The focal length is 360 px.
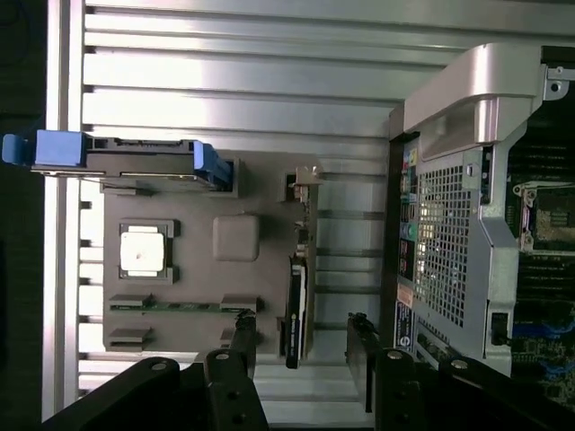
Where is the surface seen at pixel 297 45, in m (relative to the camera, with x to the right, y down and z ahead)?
(0.012, -0.181, 0.365)

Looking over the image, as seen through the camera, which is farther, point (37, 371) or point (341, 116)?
point (37, 371)

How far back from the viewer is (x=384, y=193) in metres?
0.373

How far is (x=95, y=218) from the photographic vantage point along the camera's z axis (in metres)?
0.367

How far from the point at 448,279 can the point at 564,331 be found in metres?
0.212

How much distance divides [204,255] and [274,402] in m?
0.176

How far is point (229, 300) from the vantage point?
357 mm

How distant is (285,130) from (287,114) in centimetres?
1.7

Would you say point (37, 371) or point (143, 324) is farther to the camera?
point (37, 371)

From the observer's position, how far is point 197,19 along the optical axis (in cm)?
36.3

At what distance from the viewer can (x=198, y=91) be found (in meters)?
0.366

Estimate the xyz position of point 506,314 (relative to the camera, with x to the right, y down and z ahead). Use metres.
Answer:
(0.130, 0.057, 0.208)

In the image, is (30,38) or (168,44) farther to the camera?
(30,38)

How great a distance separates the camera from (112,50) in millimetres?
364

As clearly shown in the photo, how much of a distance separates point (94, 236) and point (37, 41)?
1.317 meters

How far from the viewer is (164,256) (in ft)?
1.145

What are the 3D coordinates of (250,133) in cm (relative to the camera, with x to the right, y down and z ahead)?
(-3.8, -9.0, 36.7)

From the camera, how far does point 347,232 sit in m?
0.374

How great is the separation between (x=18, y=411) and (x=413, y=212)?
1629 millimetres

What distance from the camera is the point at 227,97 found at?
0.367 meters

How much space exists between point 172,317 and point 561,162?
42.7 cm
